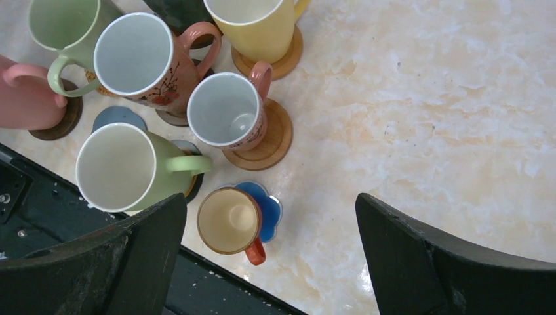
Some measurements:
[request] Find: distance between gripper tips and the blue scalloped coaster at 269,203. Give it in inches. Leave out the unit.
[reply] 7.3
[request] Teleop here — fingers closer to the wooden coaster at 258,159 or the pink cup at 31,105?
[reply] wooden coaster
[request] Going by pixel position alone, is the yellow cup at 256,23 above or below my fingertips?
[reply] above
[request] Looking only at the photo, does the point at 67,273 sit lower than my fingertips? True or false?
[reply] true
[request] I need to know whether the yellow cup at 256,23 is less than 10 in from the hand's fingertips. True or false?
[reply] true
